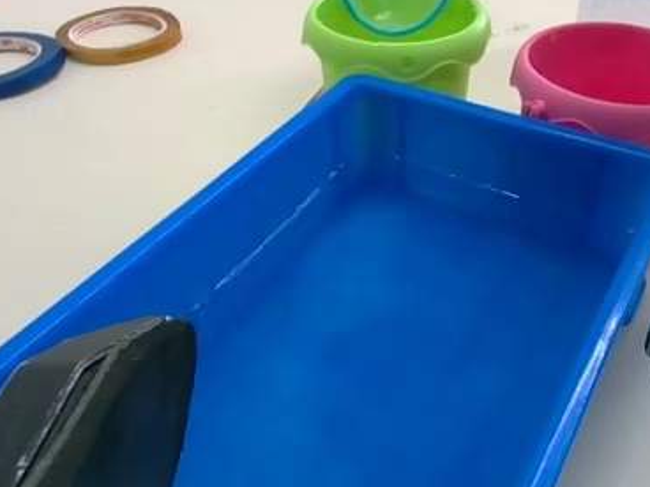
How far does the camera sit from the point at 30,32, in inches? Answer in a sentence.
The depth is 23.9 inches.
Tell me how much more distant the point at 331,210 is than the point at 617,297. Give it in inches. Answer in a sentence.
The gap is 6.2 inches.
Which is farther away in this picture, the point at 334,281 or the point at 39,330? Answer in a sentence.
That's the point at 334,281.
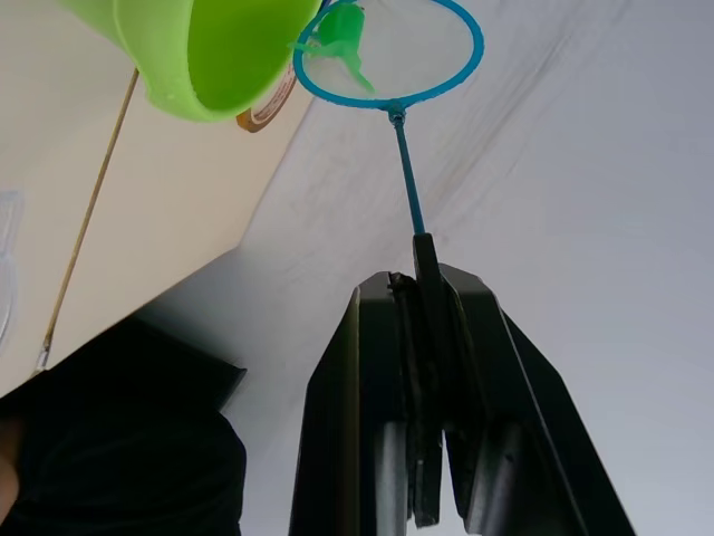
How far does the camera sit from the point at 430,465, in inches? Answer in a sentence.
The depth is 2.7 inches.
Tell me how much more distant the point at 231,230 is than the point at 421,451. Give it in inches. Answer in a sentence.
The gap is 23.1 inches.
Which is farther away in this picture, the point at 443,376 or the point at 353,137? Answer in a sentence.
That's the point at 353,137.
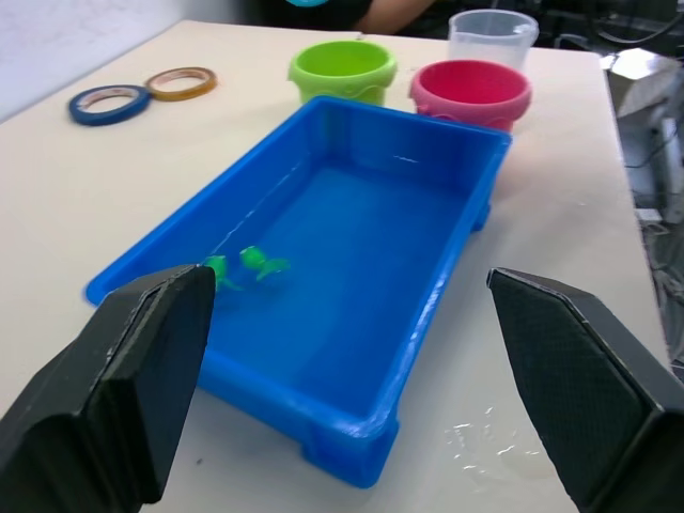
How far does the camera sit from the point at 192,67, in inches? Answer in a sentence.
The depth is 24.6 inches.
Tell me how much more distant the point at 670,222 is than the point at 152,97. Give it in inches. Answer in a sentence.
The gap is 28.1 inches.
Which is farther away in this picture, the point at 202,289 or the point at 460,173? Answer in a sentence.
That's the point at 460,173.
